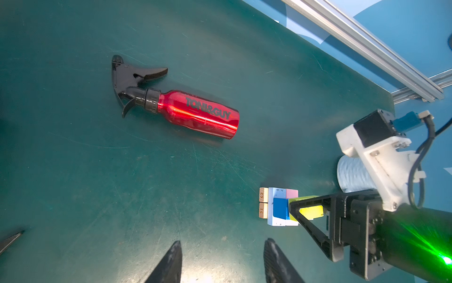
Is the red spray bottle @ <195, 114> less than 24cm from the gripper's fingertips?
a: No
b: Yes
Answer: b
Is the yellow-green flat block @ <311, 211> less than 8.5cm from the gripper's fingertips?
a: No
b: Yes
Answer: a
